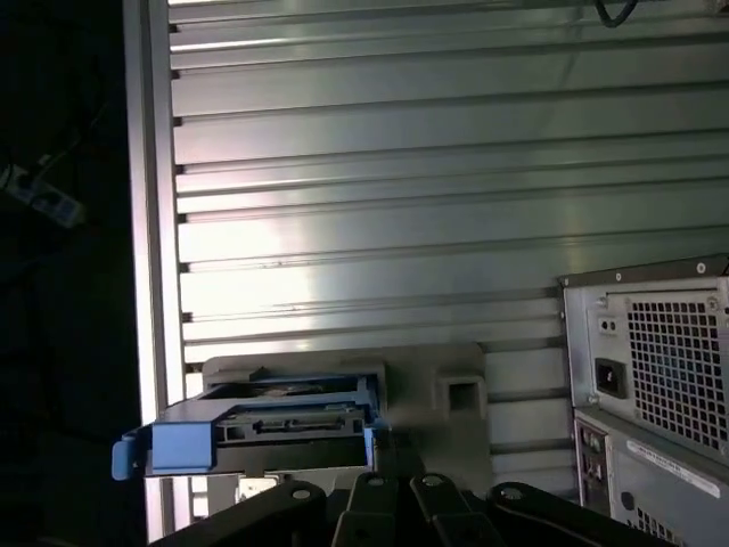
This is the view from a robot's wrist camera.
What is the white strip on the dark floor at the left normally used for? Powering several devices
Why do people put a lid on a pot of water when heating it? A lid traps heat so the water boils faster.
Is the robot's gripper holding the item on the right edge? No, not held
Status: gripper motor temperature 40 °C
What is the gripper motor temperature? The gripper motor temperature is 40 °C.
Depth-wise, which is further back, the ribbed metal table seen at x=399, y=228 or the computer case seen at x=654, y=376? For the ribbed metal table seen at x=399, y=228 versus the computer case seen at x=654, y=376, the deeper object is the ribbed metal table.
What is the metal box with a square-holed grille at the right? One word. Computer
